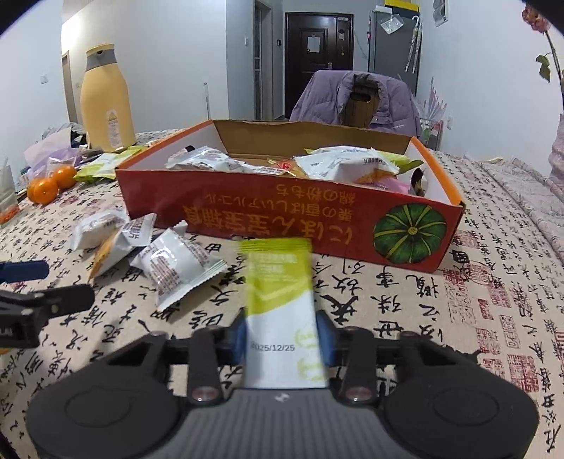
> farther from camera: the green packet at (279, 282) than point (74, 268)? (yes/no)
No.
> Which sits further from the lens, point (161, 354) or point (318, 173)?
point (318, 173)
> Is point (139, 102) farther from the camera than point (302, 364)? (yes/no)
Yes.
